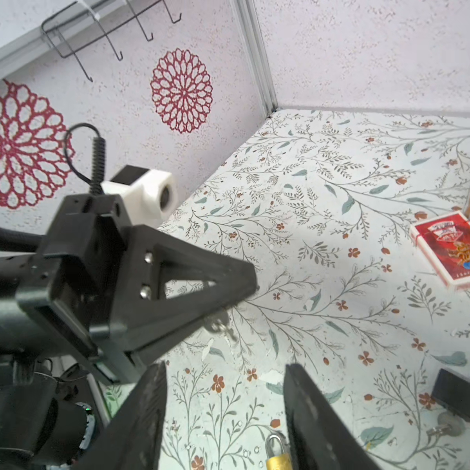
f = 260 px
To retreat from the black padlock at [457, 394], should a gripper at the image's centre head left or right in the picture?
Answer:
left
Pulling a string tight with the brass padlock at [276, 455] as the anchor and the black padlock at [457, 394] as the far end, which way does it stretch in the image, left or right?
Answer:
right
